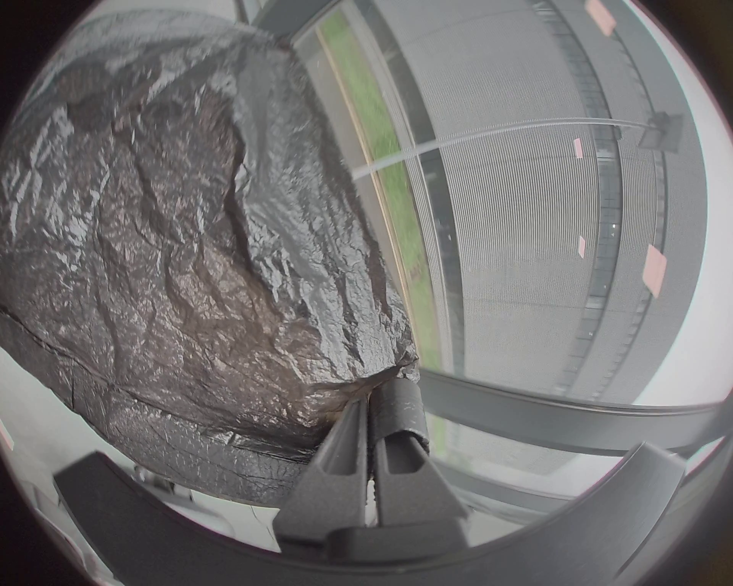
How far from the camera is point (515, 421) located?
55.4 centimetres

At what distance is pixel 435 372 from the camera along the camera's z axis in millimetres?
839

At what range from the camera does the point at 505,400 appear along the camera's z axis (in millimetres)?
626

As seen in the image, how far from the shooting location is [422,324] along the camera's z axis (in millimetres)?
761

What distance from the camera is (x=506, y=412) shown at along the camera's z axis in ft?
1.947
